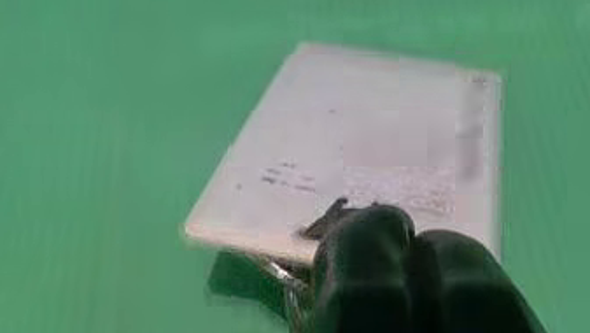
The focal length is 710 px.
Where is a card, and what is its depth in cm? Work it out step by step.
Location: (361, 142)
Opposite edges: (224, 156), (500, 159)
Size in the image = sqrt((500 - 224)^2 + (159 - 156)^2) = 276 px
True size: about 5.6 cm
Distance = focal length * true size / size in the image = 710 * 5.6 / 276 = 14.4 cm
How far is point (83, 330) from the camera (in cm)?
15.0
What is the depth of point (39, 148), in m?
0.17
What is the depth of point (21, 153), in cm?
17.3
